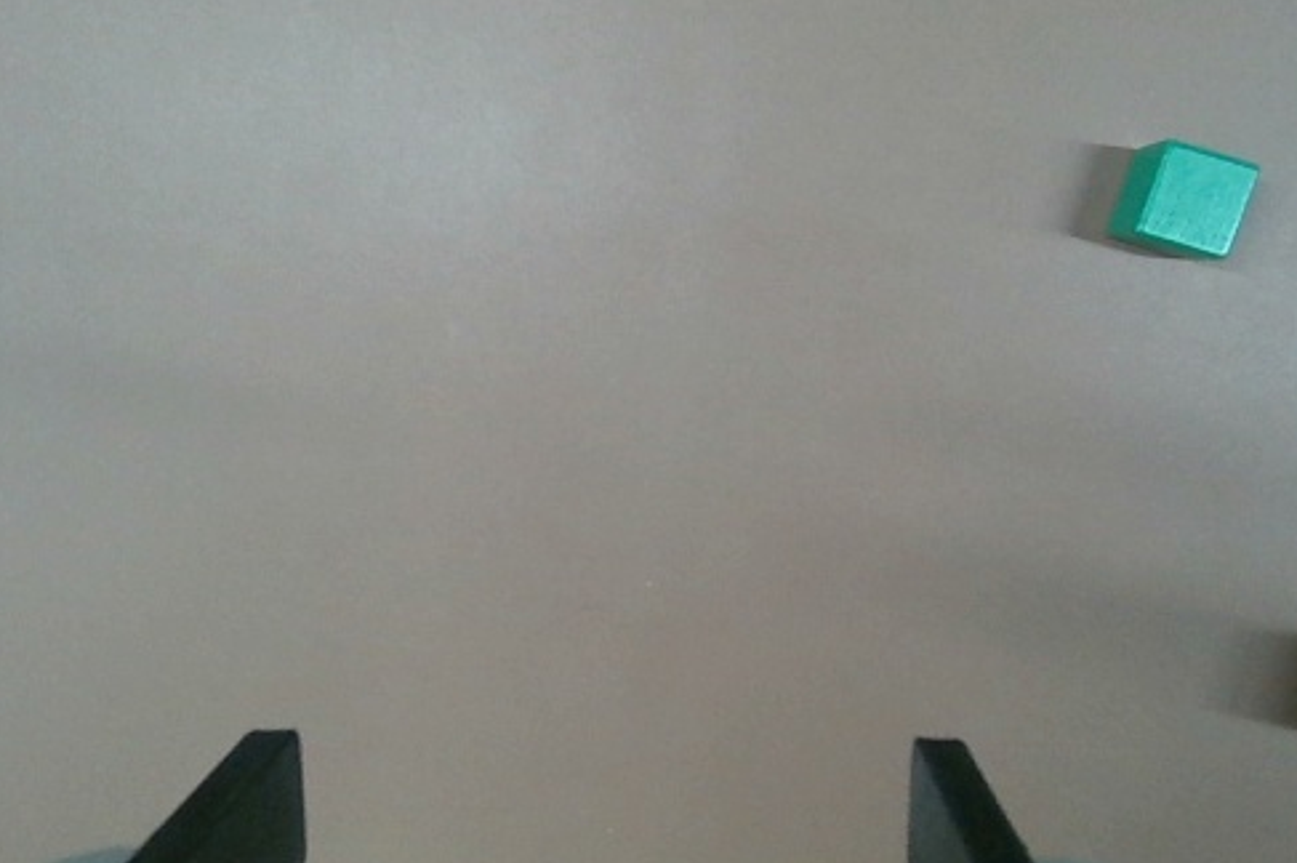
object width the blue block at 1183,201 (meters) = 0.06
